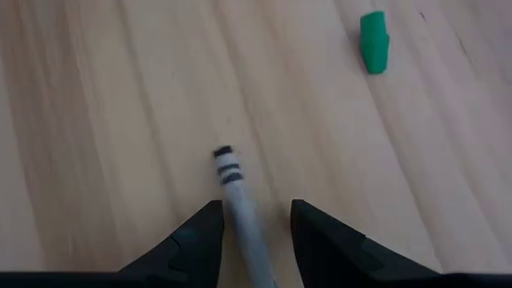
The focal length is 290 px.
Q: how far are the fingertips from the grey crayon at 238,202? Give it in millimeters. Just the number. 8
